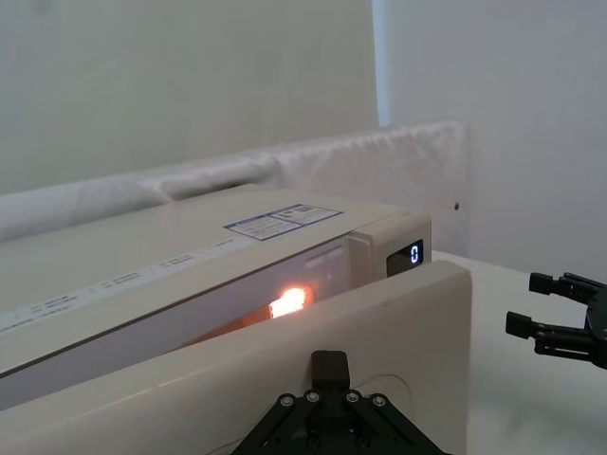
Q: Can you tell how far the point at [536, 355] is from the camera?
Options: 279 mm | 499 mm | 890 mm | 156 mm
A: 499 mm
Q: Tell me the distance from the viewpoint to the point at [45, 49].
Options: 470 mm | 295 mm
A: 470 mm
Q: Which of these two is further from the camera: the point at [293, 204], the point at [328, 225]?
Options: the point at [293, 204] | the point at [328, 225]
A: the point at [293, 204]
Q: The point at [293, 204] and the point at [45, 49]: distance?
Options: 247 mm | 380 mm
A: 380 mm
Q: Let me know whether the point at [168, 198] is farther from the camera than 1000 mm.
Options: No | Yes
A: No
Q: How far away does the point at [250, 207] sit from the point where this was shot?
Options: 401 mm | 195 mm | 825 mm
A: 401 mm
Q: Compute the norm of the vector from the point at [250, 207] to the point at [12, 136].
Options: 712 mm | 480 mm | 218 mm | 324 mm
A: 324 mm
